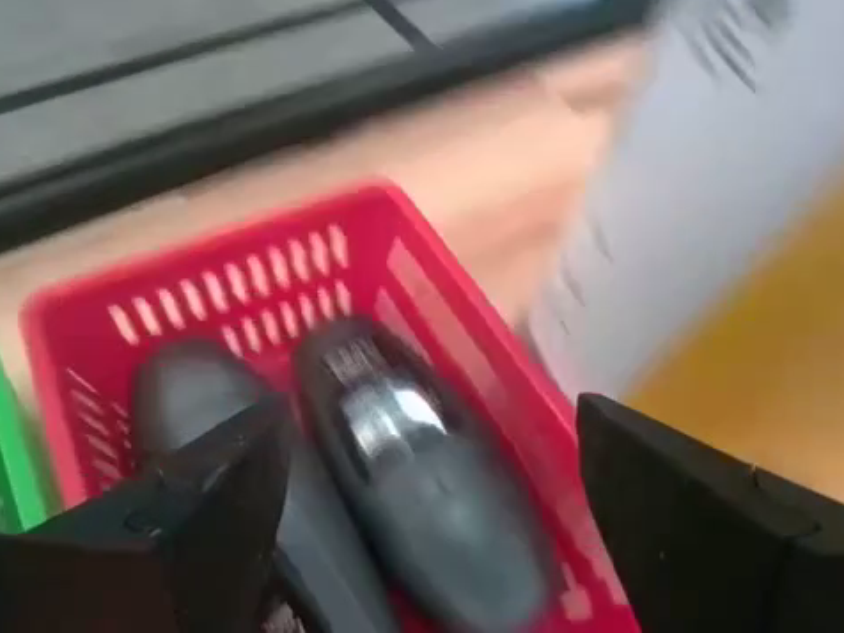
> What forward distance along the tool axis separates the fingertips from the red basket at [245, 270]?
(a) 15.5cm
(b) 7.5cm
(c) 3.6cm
(b)
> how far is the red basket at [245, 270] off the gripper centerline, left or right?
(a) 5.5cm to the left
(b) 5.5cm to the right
(a)
